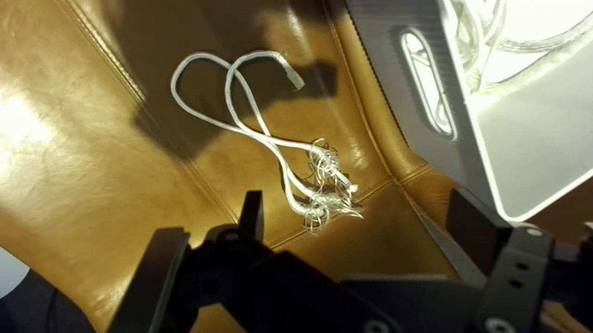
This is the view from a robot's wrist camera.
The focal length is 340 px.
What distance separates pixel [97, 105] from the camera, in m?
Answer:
0.344m
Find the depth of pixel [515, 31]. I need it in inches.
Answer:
15.9in
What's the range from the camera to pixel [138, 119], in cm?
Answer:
35.9cm
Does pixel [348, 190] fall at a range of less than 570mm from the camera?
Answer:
yes
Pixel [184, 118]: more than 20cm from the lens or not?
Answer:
yes
